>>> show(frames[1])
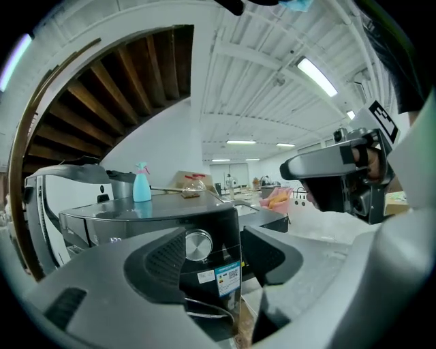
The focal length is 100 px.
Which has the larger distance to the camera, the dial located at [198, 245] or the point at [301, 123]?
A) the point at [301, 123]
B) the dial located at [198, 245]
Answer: A) the point at [301, 123]
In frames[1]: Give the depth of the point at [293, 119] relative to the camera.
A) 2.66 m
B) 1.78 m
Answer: A) 2.66 m
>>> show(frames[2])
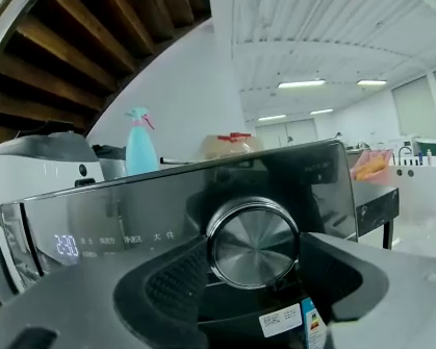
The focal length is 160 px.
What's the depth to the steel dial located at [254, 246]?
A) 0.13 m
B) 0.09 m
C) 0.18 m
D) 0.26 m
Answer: B) 0.09 m
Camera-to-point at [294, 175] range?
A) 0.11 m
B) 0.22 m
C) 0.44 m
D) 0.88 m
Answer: A) 0.11 m
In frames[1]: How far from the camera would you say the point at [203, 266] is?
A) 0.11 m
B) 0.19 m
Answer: B) 0.19 m
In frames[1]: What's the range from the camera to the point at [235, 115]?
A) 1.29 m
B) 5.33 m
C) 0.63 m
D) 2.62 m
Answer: D) 2.62 m
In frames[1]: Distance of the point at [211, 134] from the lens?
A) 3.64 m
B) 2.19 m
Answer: A) 3.64 m
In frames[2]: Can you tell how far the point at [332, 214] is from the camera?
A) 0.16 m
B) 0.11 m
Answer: B) 0.11 m
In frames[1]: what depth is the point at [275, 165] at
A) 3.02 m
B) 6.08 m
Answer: B) 6.08 m
